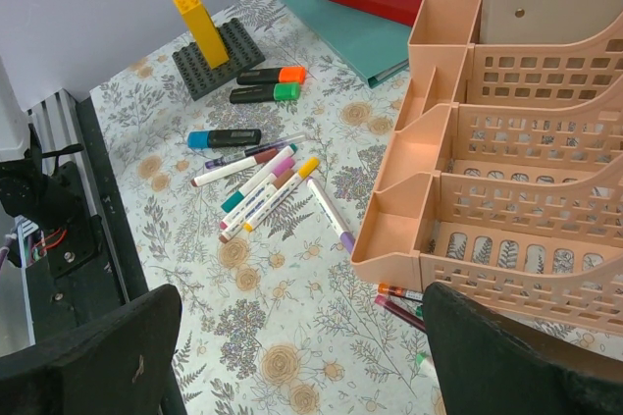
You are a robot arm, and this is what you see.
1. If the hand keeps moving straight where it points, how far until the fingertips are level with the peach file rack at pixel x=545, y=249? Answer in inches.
6.6
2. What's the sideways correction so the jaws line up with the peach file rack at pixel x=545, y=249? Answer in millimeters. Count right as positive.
230
